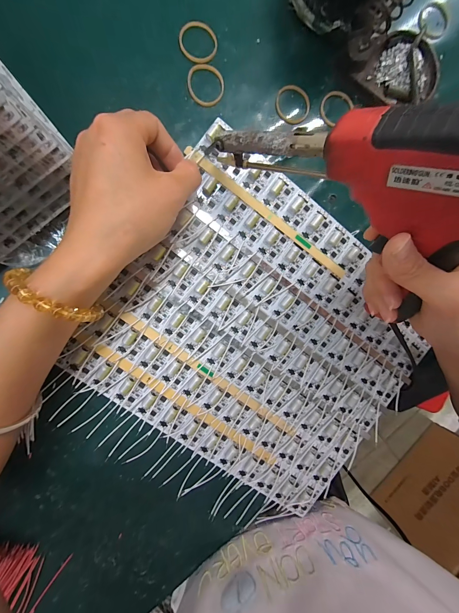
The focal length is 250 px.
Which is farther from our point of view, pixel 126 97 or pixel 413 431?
pixel 413 431

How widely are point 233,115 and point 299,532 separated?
0.38 metres

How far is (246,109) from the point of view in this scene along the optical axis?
20.9 centimetres

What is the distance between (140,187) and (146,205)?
10 mm

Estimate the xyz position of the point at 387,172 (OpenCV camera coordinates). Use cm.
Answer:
(7.6, -6.4, 11.9)

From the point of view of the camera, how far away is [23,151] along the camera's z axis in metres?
0.15

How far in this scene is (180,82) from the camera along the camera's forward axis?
200 millimetres

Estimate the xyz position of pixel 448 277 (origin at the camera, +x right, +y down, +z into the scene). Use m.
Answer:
(0.120, -0.016, 0.136)

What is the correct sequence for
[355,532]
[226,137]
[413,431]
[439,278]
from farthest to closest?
[413,431] > [355,532] > [226,137] > [439,278]

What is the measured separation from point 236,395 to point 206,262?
0.12 meters

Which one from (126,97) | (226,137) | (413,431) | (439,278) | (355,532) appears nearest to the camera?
(439,278)

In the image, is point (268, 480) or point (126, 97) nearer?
point (126, 97)

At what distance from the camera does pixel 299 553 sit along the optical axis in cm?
21.0

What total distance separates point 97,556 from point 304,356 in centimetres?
26.3

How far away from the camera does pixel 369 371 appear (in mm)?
239

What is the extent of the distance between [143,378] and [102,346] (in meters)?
0.04

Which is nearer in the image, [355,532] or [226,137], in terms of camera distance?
[226,137]

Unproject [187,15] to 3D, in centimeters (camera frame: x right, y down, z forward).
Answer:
(-3.3, -23.2, 19.7)

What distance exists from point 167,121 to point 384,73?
0.644ft

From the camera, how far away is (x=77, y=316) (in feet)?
0.47

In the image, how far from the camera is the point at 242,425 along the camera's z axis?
0.23 m

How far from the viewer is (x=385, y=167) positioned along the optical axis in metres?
0.12

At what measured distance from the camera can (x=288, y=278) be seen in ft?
0.73
